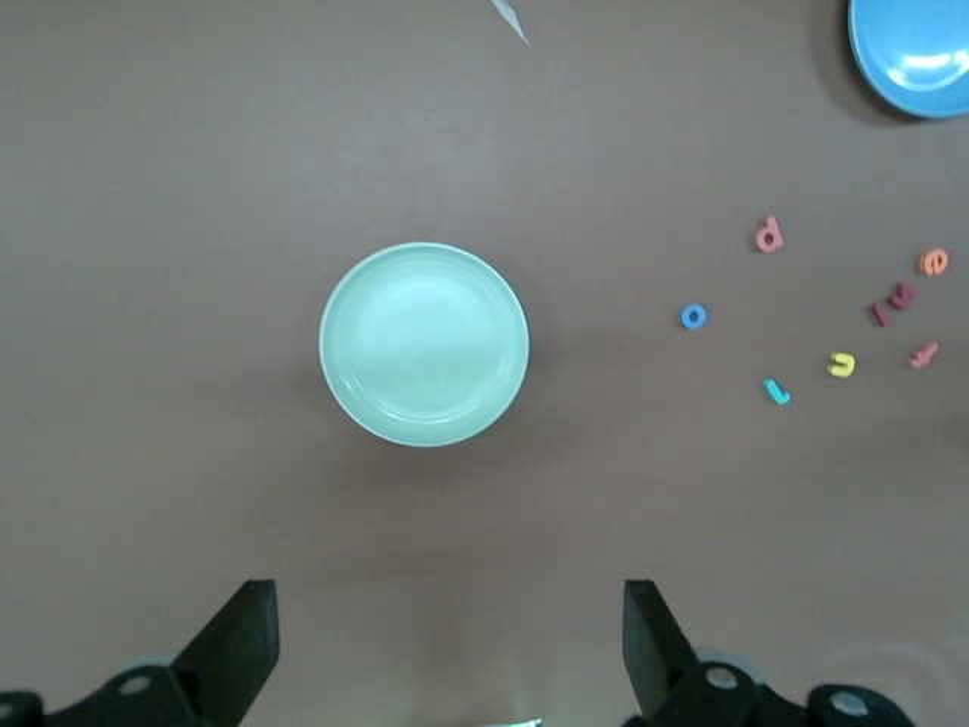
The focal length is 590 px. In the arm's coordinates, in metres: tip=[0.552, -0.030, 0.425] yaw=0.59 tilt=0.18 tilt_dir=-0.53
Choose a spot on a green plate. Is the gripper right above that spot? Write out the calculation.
Green plate: pixel (421, 329)
Spot straight below the gripper: (443, 326)
Error right in the picture ≈ -0.021 m
Error up in the picture ≈ -0.003 m
Picture right, in the arm's axes = (cos(yaw), sin(yaw)) = (cos(0.59), sin(0.59)) = (0.831, 0.556)
Picture up, in the arm's axes = (-sin(yaw), cos(yaw)) = (-0.556, 0.831)
Move = error right × picture right + error up × picture up = -0.021 × (0.831, 0.556) + (-0.003) × (-0.556, 0.831) = (-0.016, -0.014) m
Goal = tip + move = (0.552, -0.030) + (-0.016, -0.014) = (0.536, -0.044) m
Distance to move = √((-0.016)² + (-0.014)²) = 0.021 m
Lined up (within 0.02 m)? 0.021 ≥ 0.02, so no
